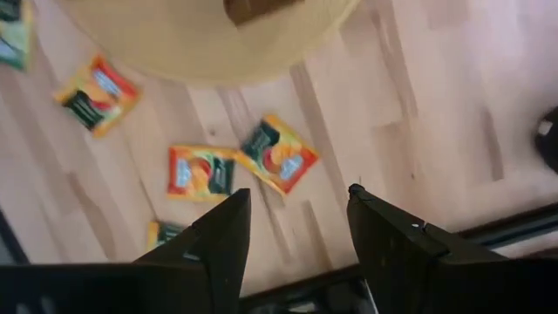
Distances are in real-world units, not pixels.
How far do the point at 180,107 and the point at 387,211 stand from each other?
282mm

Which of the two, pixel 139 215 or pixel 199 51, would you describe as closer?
pixel 199 51

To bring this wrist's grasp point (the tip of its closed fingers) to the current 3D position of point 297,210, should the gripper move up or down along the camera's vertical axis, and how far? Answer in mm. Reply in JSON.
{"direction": "down", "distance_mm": 48}

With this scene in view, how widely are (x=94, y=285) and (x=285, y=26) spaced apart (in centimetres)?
30.2

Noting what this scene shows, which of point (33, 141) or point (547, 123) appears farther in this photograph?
point (33, 141)

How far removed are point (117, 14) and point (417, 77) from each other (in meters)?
0.327

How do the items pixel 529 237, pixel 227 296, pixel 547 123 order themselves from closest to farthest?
pixel 227 296, pixel 547 123, pixel 529 237

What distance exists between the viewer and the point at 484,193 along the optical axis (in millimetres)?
324

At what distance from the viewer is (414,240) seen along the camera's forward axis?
0.065 metres

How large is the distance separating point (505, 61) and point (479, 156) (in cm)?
10.3

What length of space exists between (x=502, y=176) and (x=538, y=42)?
145mm

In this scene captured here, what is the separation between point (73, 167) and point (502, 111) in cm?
49.2

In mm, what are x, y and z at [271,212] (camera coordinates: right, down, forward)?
(-7, 68, 337)

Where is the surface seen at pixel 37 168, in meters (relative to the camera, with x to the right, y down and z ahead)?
(-0.287, 0.017, 0.335)

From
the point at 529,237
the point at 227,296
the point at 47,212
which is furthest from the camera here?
the point at 47,212

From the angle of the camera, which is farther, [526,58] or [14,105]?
[14,105]

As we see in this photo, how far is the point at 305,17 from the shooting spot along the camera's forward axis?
29.4cm

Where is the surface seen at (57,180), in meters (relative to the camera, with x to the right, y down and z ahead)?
(-0.264, 0.032, 0.337)

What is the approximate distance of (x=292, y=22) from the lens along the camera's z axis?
11.60 inches

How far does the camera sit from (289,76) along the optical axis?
12.09 inches

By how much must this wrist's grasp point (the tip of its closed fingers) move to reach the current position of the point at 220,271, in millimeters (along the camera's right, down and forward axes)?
(-24, 10, -41)

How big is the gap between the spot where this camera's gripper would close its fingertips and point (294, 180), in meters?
0.216

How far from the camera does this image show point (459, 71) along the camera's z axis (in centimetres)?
30.0

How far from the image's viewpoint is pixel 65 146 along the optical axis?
329mm

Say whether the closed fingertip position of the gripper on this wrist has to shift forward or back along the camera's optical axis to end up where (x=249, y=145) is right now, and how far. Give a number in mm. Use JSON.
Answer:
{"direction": "forward", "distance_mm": 211}

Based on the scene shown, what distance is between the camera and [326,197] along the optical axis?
33.1 cm

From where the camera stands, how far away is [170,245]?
0.211 ft
